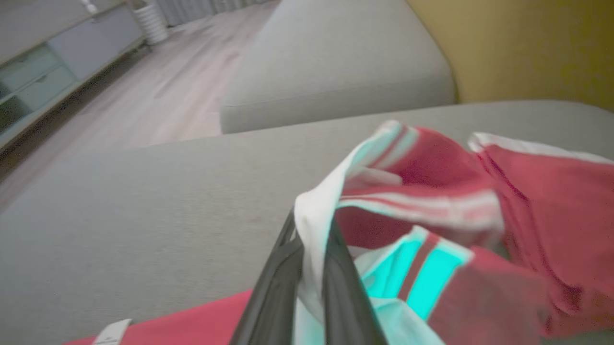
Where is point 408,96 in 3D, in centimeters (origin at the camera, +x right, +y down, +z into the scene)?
(21.3, -20.1, 49.4)

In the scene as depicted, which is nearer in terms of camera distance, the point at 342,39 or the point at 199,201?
the point at 199,201

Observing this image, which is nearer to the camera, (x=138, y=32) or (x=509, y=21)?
(x=509, y=21)

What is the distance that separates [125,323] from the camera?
21.6 centimetres

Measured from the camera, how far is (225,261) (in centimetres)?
23.4

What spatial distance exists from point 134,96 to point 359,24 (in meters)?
1.871

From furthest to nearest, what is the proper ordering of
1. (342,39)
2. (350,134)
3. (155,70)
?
(155,70) > (342,39) > (350,134)

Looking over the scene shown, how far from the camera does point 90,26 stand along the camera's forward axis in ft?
6.362

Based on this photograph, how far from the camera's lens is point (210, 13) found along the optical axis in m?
3.220

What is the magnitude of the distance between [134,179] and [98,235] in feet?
0.341

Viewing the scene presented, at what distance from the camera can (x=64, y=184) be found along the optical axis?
42.3 cm

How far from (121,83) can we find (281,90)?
238.5 cm

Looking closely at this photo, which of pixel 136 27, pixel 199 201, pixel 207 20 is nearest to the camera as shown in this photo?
pixel 199 201

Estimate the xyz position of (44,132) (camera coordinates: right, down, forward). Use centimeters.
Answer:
(-208.3, -46.2, 176.6)

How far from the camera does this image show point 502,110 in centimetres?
33.2

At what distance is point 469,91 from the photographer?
1.565 feet

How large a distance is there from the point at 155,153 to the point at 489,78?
0.627m

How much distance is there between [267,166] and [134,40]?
3.135m

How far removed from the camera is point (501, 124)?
0.302 metres

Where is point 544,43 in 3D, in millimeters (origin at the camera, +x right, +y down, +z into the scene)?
(367, -230, 343)

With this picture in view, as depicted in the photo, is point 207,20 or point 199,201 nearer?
point 199,201

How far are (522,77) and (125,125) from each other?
1868mm

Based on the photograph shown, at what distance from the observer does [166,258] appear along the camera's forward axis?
25.2 cm
